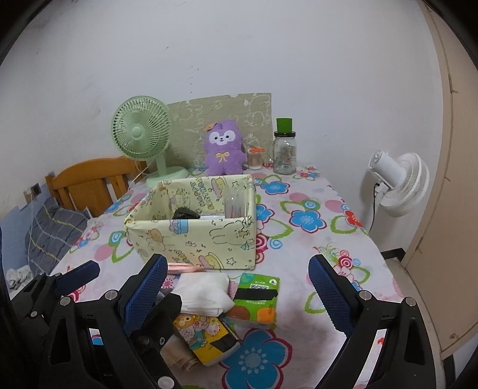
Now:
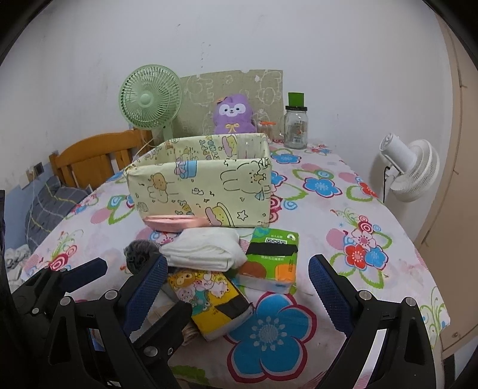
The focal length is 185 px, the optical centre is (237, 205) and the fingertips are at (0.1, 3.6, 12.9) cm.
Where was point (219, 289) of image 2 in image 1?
[213, 328]
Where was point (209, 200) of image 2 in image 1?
[201, 250]
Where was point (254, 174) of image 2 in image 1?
[239, 231]
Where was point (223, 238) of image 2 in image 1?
[213, 288]
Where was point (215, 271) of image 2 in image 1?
[208, 316]
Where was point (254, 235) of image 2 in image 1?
[241, 281]
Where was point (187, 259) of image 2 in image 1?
[186, 308]
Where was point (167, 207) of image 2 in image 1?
[165, 254]
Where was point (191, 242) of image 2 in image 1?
[188, 293]
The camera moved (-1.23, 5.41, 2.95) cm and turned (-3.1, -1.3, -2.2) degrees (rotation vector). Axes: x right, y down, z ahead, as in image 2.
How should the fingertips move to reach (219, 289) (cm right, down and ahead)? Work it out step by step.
Match in image 1: (213, 328)
Lens distortion: too large to triangulate
Depth by eye ≈ 14.9 cm
Right of the camera ≈ -1.6 cm
Down from the camera ≈ 7.3 cm
From the fingertips = (right, down, depth) - fingertips = (-1.6, 7.3, 14.9) - (0.1, 3.6, 12.9) = (-1.7, 3.7, 2.0) cm
If I closed now, would that point be between the fingertips? no
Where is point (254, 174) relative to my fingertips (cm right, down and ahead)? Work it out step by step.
Match in image 1: (239, 231)
Lens distortion: small
Corrected for the turn = (239, 231) rotated by (3.1, 1.3, 2.2) degrees = (242, 221)
Shift in y = 221 - 174 = 47 px
Pixels from centre = 221 - 205 = 16 px
Depth = (focal length · move down - pixels from centre · move ahead) / shift = (185 · 5.41 - 16 · 2.95) / 47 = (1000.85 - 47.2) / 47 = 953.65 / 47 = 20.3 cm
Right of the camera = (x - centre x) · depth / focal length = (254 - 237) · 20.3 / 185 = 1.9 cm
Down from the camera = (y - centre y) · depth / focal length = (174 - 205) · 20.3 / 185 = -3.4 cm
From the fingertips = (right, down, depth) - fingertips = (1.9, -3.4, 20.3) - (0.1, 3.6, 12.9) = (1.8, -7.0, 7.4) cm
If I closed now, would that point be between the fingertips? no
